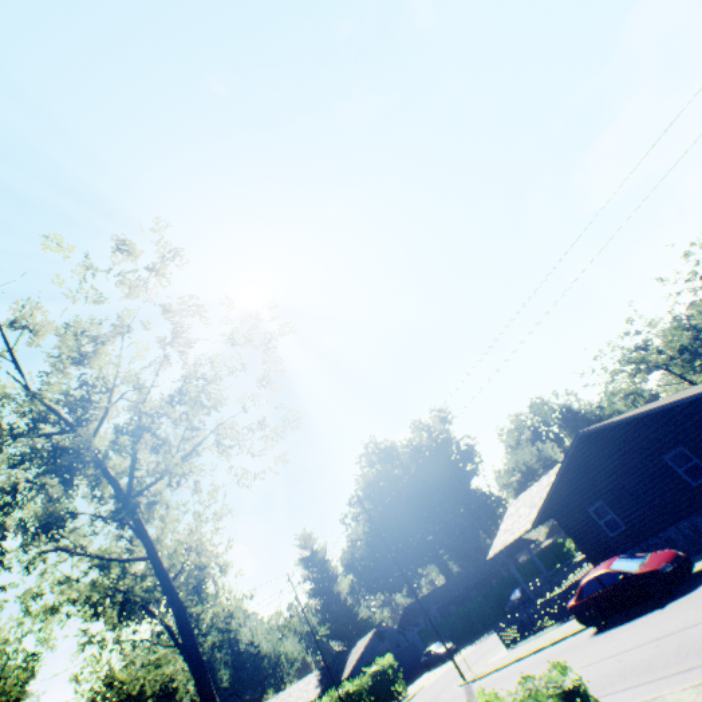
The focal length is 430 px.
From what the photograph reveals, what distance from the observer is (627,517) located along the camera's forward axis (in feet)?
76.3

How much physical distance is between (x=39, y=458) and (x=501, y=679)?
22.8m

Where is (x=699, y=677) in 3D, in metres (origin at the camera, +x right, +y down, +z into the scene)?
(6.98, 6.60, 9.17)

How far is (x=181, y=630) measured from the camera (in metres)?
16.5

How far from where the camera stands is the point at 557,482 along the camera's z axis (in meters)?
25.8

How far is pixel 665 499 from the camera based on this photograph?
865 inches

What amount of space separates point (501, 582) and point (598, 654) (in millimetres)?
38976

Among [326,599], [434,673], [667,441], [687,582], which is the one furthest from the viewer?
[326,599]

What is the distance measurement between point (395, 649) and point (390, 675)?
12.5 m

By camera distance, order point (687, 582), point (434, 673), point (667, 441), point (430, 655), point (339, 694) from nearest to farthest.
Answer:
point (687, 582)
point (667, 441)
point (339, 694)
point (434, 673)
point (430, 655)

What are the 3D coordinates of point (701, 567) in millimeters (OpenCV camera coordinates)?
(12571, 7866, 16465)

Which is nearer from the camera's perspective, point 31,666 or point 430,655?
point 430,655

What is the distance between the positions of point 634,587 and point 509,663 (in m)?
9.14

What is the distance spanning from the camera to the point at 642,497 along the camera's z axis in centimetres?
2269

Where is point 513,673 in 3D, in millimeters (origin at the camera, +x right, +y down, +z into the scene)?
(7133, 14381, 19623)

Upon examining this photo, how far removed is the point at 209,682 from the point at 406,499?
202 feet

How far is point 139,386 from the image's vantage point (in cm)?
1627

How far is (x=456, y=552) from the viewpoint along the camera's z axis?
7925 centimetres

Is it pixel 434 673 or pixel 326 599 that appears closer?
pixel 434 673

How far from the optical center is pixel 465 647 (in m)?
42.6

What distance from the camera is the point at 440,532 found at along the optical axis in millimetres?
74534

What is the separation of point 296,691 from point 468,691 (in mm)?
35265
